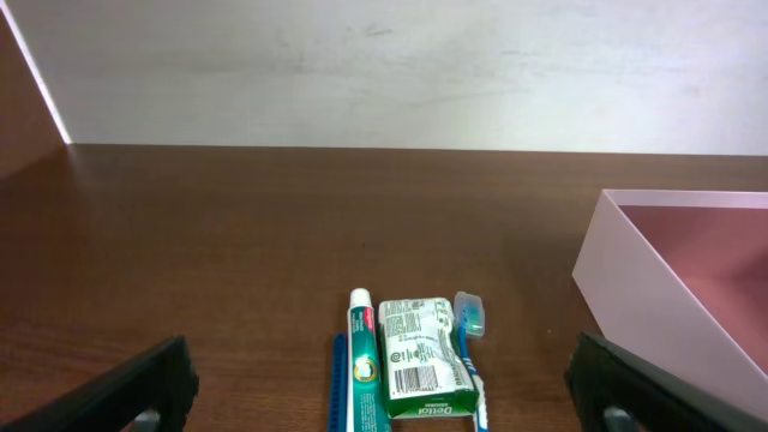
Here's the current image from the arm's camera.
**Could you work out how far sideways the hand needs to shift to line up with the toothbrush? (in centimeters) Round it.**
right by 7 cm

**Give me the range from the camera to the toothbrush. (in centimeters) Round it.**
32 cm

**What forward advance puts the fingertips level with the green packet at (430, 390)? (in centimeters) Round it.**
9 cm

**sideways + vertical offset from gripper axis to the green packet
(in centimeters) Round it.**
right by 3 cm / down by 12 cm

